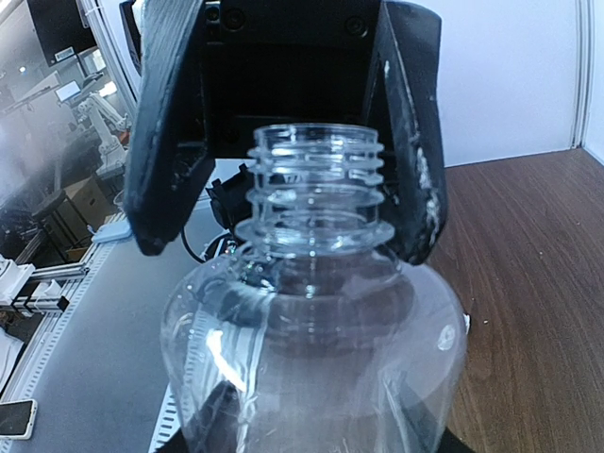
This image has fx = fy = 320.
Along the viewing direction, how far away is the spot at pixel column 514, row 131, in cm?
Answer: Around 59.6 cm.
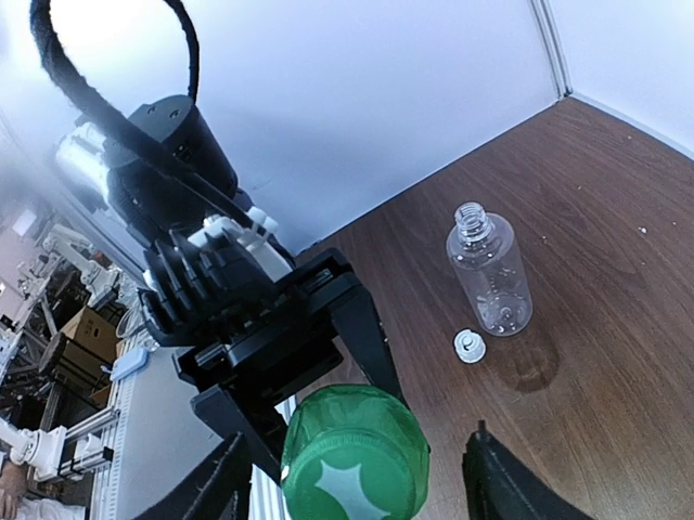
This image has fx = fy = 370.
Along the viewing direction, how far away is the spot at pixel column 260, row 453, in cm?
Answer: Around 13.8 cm.
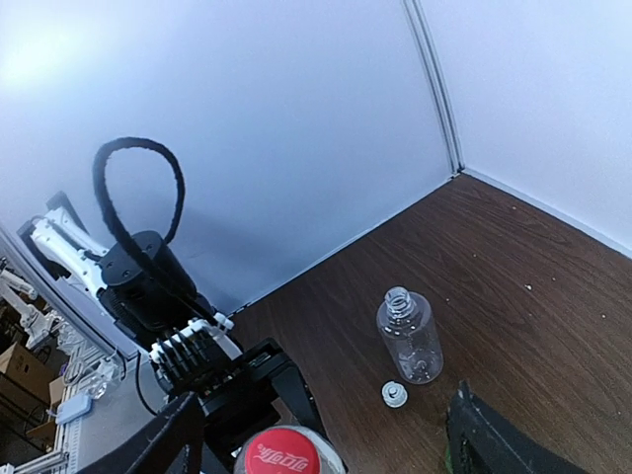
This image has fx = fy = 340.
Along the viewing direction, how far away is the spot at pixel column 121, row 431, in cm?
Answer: Around 54.4 cm.
